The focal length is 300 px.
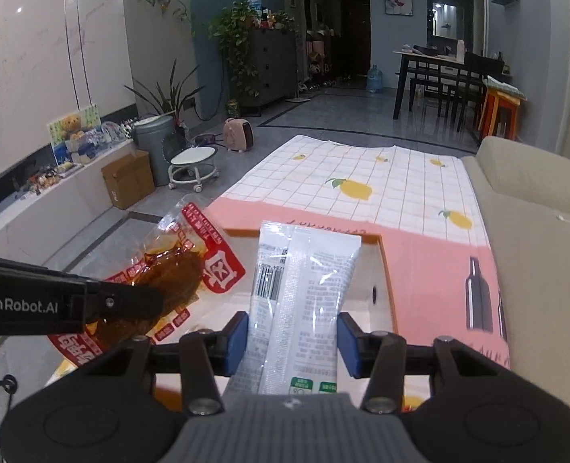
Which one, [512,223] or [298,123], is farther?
[298,123]

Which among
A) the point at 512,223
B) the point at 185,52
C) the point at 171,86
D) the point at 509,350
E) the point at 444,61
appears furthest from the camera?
the point at 444,61

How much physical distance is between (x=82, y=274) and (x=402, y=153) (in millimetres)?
1324

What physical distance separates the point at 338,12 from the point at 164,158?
4891 mm

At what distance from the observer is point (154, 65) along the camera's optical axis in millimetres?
1846

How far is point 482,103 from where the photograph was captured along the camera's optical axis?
2246 mm

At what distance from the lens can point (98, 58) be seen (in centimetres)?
139.7

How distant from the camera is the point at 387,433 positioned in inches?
1.72

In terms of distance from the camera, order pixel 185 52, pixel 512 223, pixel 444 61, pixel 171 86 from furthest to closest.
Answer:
pixel 444 61
pixel 185 52
pixel 171 86
pixel 512 223

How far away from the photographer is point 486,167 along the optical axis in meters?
0.796

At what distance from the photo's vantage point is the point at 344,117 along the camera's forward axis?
9.420 feet

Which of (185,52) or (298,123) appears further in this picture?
(298,123)

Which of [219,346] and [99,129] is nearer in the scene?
[219,346]

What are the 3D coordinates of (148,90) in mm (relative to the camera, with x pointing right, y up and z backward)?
(-995, 1034, -1860)

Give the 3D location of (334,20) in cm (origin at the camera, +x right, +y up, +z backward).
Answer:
(87.4, 395.0, -454.5)

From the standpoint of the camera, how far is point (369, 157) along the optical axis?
828 millimetres

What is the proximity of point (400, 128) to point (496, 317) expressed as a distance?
2.617 meters

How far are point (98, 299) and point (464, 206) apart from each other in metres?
0.696

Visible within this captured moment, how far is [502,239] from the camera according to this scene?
50.1 centimetres

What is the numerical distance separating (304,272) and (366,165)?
2.274 feet

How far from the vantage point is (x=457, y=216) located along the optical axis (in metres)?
0.563

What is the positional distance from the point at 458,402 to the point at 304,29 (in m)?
5.177

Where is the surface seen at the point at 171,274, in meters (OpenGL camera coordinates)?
(-0.069, -0.025, -0.173)
